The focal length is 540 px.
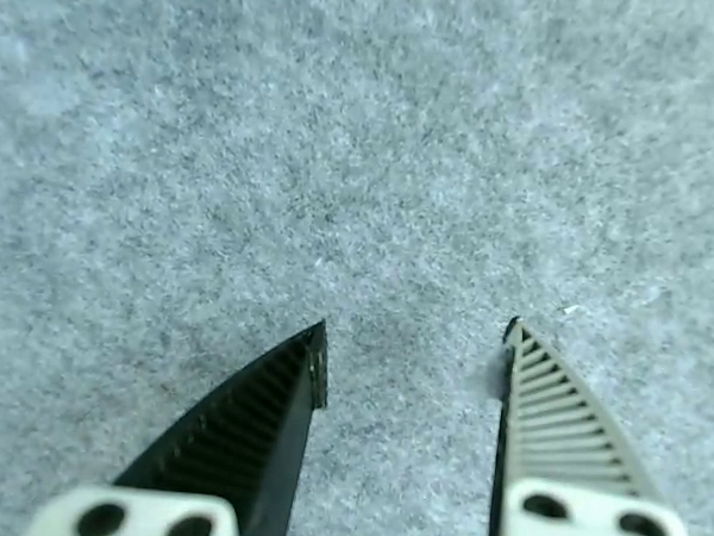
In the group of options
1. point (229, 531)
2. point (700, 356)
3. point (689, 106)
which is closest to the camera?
point (229, 531)

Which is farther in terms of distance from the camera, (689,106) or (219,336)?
(219,336)

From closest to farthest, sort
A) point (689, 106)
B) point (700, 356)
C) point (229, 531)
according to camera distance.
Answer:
point (229, 531), point (689, 106), point (700, 356)

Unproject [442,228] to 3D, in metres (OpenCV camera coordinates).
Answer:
(0.020, -0.010, 0.129)

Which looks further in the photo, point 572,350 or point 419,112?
point 572,350

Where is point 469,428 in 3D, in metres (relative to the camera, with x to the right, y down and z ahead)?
(0.032, 0.046, 0.154)

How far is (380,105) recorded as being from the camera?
0.384 feet

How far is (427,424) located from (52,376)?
0.105 meters

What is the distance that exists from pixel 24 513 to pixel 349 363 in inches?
4.70

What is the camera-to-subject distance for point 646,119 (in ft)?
0.385

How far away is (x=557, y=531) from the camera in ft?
0.230

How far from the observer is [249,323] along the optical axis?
0.141 meters

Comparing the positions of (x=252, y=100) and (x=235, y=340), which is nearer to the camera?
(x=252, y=100)

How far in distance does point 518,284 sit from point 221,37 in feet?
0.291

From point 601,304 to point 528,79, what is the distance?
60 millimetres

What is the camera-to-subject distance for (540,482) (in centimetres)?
7.9

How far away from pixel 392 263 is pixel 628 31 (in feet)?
0.231

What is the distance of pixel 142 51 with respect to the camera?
0.113 metres

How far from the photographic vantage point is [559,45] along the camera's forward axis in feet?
0.365

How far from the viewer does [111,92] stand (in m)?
0.116

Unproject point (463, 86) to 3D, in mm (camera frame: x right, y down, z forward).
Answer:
(23, -39, 115)

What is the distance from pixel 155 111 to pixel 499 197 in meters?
0.080

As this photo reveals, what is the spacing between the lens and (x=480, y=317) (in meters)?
0.139
